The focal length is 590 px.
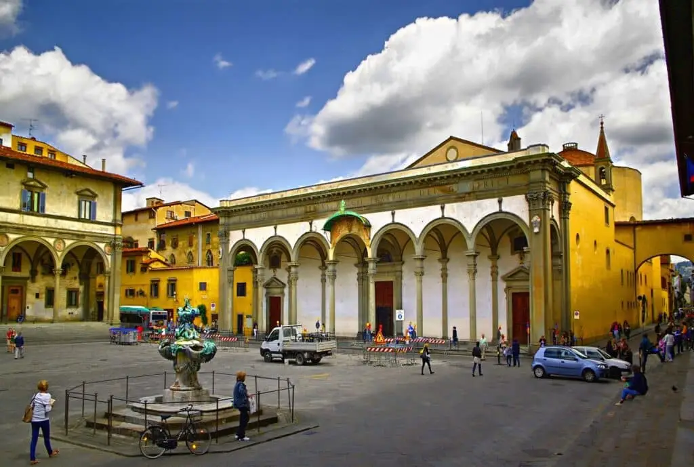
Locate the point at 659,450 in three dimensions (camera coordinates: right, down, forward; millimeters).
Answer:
(5510, 3820, 10367)

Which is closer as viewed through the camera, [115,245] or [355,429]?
[355,429]

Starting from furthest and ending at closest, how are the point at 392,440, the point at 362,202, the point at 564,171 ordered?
the point at 362,202 → the point at 564,171 → the point at 392,440

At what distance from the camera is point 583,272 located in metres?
33.0

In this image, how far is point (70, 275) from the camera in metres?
45.2

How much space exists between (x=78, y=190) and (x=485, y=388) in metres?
34.4

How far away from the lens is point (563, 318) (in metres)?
29.7

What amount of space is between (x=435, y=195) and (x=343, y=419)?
2082 centimetres

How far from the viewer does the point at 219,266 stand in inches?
1687

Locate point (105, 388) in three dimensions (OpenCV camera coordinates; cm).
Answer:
(-728, 466, 1773)

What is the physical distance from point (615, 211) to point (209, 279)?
116 ft

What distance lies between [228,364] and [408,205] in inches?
541

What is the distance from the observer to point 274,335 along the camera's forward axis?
26.8 meters

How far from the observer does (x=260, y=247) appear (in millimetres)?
40750

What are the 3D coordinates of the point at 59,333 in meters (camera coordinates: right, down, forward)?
(-18.56, 6.44, 38.06)

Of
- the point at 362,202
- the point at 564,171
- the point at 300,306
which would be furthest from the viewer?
the point at 300,306

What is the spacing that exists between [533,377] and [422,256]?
41.9ft

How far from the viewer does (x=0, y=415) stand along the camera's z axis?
13.6 metres

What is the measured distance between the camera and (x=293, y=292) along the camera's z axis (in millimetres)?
39031

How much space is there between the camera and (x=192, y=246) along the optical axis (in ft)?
181

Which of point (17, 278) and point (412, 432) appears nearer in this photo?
point (412, 432)

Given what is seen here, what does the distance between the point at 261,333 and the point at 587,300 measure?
866 inches

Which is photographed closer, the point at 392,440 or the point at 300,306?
the point at 392,440
